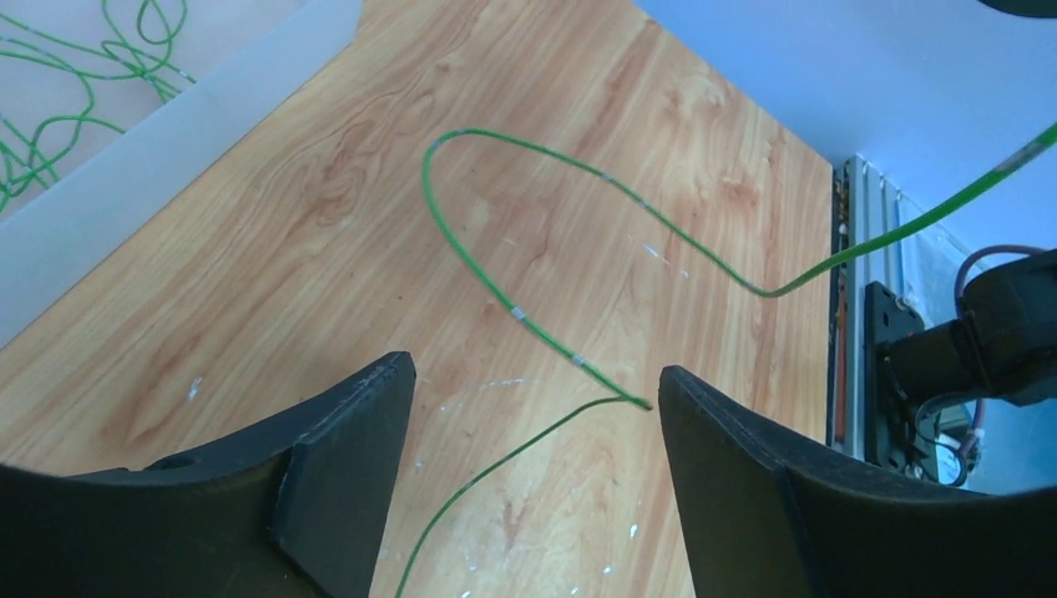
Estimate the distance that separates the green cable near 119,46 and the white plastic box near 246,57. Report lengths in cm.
8.4 cm
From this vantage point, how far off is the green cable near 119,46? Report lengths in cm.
26.1 cm
